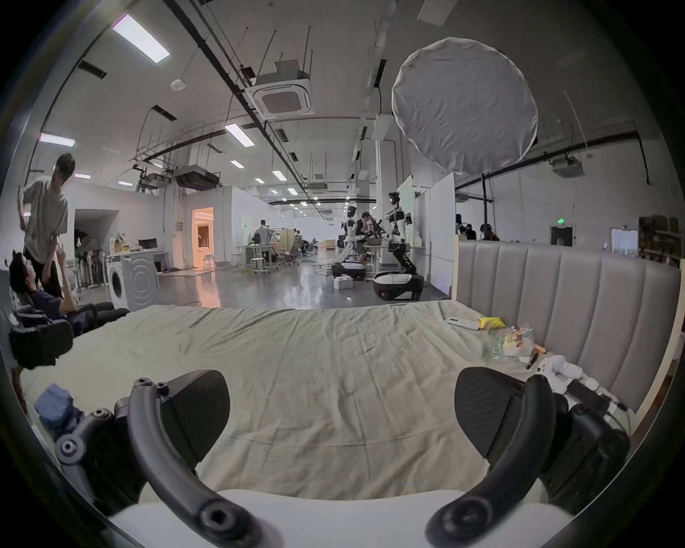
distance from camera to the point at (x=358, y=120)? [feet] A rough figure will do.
~17 feet

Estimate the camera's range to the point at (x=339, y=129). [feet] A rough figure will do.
~19 feet

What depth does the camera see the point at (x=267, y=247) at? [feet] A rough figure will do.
~19 feet

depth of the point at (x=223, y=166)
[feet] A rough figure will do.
~20 feet

